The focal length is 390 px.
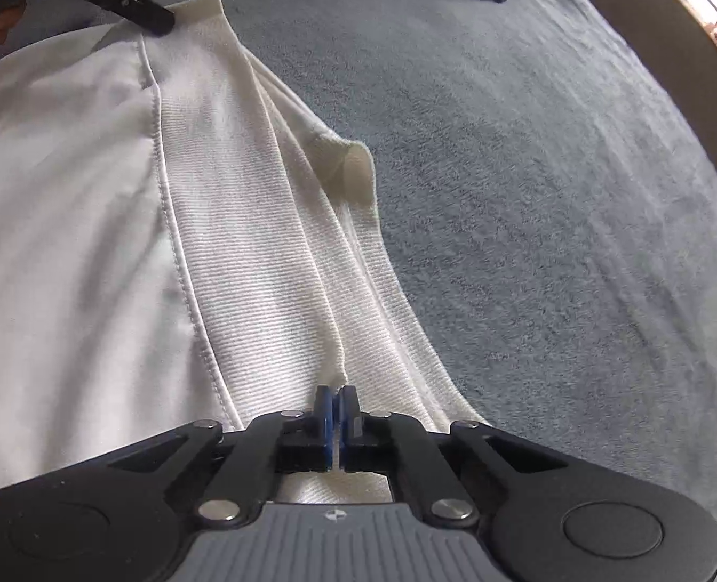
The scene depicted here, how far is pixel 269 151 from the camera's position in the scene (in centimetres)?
16.1

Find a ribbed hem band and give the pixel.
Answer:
(254, 233)

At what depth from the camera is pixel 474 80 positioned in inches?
11.06

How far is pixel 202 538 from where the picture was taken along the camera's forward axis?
46mm

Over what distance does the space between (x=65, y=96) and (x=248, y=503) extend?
0.734ft

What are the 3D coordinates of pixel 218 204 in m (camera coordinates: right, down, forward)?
(-0.056, -0.035, 0.152)

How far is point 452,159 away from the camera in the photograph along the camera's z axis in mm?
245

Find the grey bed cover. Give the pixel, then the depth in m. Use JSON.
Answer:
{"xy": [553, 201], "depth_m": 0.266}

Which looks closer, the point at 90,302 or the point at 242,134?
the point at 90,302

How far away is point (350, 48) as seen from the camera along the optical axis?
251 millimetres

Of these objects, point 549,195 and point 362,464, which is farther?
point 549,195

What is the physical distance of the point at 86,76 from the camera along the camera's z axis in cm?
16.2

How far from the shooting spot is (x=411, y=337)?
188 millimetres

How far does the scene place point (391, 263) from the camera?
0.688 ft

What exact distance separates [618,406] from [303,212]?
0.253m

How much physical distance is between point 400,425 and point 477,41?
0.356 m

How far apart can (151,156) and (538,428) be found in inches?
9.86

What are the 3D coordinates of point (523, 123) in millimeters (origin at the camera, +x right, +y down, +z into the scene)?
(134, -135, 283)

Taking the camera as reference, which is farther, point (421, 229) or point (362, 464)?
point (421, 229)

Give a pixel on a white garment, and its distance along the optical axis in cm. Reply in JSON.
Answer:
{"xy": [46, 212], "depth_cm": 13.6}
